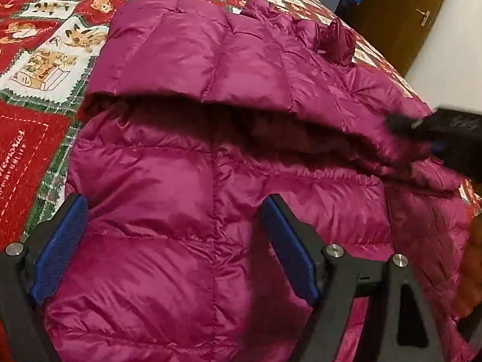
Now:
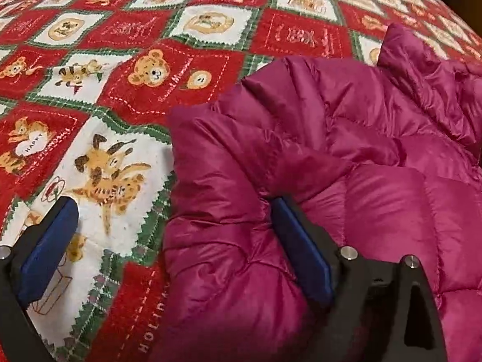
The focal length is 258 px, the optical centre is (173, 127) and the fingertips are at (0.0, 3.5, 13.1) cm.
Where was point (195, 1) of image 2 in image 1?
out of view
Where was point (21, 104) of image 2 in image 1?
[7, 20]
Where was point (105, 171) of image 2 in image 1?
[81, 38]
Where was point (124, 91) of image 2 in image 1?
[89, 10]
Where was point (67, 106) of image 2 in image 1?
[47, 19]
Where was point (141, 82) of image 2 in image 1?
[97, 8]
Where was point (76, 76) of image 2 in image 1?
[48, 8]
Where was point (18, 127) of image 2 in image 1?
[11, 27]
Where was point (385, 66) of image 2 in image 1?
[242, 13]
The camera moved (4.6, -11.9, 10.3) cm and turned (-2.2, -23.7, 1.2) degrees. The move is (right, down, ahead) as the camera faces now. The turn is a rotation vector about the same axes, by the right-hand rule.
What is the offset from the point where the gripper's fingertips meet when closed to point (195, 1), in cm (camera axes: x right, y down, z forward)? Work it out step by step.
In image 1: out of view, so can't triangulate
Estimated depth ≈ 28.1 cm
Right of the camera ≈ 2.5 cm
Down from the camera ≈ -15.0 cm
Offset = (right, down, depth) - fingertips = (2.5, -15.0, 28.1) - (0.0, 3.5, 13.1) = (2.5, -18.5, 15.0) cm
Would closing now pinch that exact spot? no
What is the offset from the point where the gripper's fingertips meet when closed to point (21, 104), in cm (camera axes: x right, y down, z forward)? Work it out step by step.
In image 1: (7, 20)
Lens distortion: too large to triangulate
Estimated depth ≈ 20.0 cm
Right of the camera ≈ -13.6 cm
Down from the camera ≈ -2.0 cm
Offset = (right, down, depth) - fingertips = (-13.6, -2.0, 20.0) - (0.0, 3.5, 13.1) = (-13.6, -5.5, 6.9) cm
Would closing now pinch that exact spot? no
